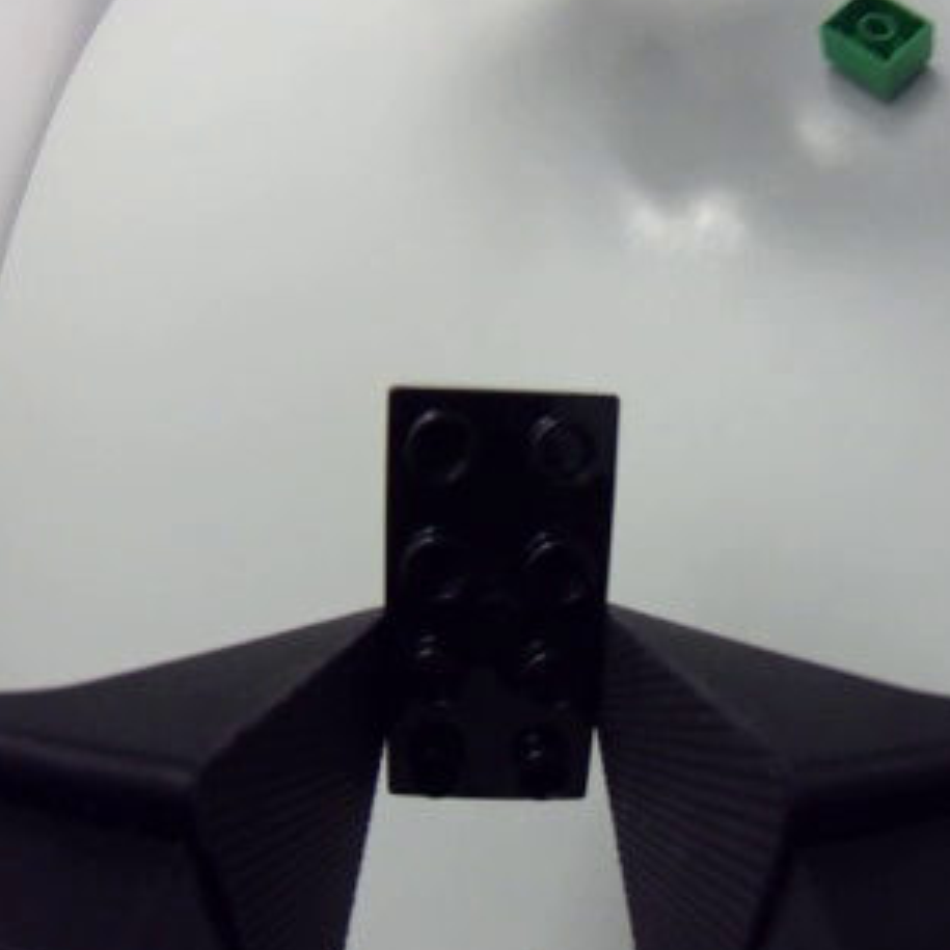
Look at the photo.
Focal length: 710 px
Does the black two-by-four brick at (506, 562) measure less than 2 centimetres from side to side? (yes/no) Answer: No
